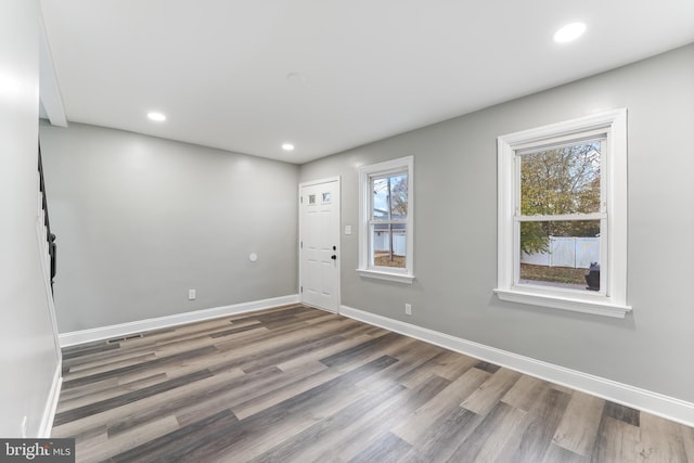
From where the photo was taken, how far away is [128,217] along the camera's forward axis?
142 inches

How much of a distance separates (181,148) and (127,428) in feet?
10.9

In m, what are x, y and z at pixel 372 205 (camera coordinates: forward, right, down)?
(4.21, 0.37, -0.38)

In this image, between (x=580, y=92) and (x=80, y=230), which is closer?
(x=580, y=92)

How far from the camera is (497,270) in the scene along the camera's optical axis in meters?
2.83

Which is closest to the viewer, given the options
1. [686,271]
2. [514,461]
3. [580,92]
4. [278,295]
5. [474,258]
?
[514,461]

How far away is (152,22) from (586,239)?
353 cm

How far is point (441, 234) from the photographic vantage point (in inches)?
129

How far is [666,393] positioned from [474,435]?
1.43 m

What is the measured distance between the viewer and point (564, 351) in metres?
2.43

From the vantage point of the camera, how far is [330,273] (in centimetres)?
464

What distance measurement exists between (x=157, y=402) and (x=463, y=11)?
3.34 m

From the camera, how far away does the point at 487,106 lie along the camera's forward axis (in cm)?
289

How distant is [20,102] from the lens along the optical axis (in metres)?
1.24

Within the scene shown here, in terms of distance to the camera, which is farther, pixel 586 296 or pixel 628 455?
pixel 586 296

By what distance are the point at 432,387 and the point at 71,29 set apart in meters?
3.58

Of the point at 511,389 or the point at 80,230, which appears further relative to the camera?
the point at 80,230

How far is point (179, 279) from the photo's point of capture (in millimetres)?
3965

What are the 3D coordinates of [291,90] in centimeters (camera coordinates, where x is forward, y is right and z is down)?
(258, -50, -125)

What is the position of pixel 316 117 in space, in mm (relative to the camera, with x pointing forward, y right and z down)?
(3180, -339, -1250)

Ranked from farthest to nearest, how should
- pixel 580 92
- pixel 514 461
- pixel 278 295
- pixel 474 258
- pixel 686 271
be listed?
pixel 278 295 > pixel 474 258 > pixel 580 92 > pixel 686 271 > pixel 514 461

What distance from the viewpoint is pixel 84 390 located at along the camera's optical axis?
2.32 m

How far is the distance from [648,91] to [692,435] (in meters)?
2.31
